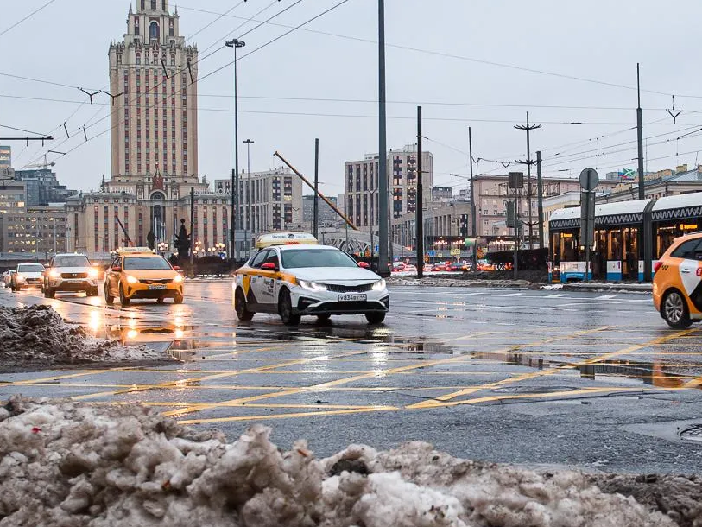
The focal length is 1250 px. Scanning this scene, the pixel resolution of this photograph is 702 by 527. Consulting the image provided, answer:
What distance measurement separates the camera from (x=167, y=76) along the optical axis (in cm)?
6358

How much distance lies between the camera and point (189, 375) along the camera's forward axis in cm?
1190

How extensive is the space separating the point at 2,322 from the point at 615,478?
1210 cm

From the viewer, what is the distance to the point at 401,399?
9.49 metres

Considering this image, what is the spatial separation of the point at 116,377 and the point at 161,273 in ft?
67.8

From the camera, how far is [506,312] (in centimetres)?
2439

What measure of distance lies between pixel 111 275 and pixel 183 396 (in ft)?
79.8

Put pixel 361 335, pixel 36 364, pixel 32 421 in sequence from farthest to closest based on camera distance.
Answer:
pixel 361 335 → pixel 36 364 → pixel 32 421

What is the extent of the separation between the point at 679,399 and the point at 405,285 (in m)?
44.7

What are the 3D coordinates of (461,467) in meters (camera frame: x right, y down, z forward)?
(0.43, 0.80, 4.87)

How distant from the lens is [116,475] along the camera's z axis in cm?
437

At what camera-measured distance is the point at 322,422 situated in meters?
8.16

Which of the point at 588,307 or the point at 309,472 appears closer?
the point at 309,472

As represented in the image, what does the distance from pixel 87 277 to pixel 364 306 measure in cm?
2314

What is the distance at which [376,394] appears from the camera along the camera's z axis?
32.6ft

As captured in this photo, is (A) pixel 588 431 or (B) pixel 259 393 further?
(B) pixel 259 393

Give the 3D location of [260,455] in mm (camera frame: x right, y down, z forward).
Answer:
(-286, 612, 3995)

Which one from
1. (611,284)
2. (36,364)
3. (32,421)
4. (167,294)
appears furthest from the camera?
(611,284)

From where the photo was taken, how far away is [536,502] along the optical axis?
4.45m

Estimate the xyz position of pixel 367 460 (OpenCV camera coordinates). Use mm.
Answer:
(61, 726, 4577)

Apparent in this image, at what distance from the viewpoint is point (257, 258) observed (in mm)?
22835

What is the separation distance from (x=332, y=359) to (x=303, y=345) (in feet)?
8.26

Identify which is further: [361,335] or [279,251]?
[279,251]
